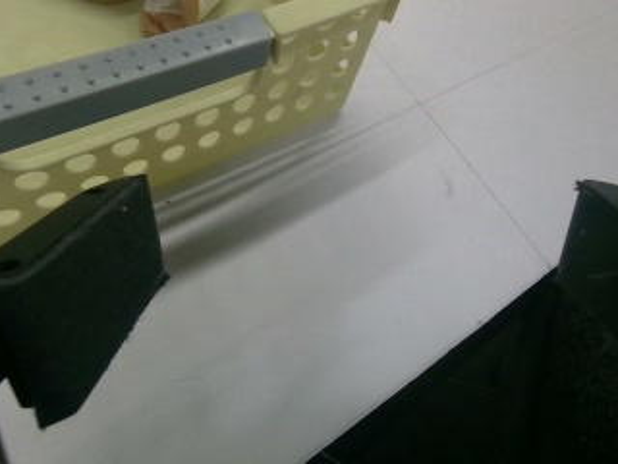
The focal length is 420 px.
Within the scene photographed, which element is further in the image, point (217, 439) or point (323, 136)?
point (323, 136)

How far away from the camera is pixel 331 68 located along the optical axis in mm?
170

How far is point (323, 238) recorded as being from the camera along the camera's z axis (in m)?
0.185

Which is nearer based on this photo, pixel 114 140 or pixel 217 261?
pixel 114 140

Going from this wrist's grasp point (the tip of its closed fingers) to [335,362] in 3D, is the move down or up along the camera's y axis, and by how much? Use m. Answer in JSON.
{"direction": "down", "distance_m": 0.056}

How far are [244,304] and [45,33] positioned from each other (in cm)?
15.9

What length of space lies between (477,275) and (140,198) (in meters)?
0.156

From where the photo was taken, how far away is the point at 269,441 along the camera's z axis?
0.151 meters

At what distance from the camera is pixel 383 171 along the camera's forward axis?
20.2cm

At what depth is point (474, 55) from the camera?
0.242m

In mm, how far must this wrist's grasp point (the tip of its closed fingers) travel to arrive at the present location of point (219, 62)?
54

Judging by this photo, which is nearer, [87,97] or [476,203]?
[87,97]

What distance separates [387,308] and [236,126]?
0.097 meters

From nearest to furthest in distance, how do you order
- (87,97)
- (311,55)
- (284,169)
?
(87,97)
(311,55)
(284,169)

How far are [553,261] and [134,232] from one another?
192 mm

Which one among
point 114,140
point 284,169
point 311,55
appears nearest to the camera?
point 114,140

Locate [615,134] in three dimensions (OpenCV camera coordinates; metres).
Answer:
(0.181, -0.058, 0.236)

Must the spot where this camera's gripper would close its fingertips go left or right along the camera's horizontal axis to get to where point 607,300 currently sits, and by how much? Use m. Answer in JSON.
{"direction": "right", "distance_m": 0.046}

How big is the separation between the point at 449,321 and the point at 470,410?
38 millimetres

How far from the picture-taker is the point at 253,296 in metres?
0.171

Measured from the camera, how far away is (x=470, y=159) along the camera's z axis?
21.3cm

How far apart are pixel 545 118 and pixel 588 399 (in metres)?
0.150

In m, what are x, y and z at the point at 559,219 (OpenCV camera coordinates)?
(0.128, -0.006, 0.207)

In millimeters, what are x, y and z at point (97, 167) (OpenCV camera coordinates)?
(-71, -22, 145)

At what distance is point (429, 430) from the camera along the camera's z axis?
0.544 ft

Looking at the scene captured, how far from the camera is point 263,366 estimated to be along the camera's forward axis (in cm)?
16.1

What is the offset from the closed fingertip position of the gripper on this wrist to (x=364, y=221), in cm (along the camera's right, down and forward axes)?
(1.5, 0.0, 8.4)
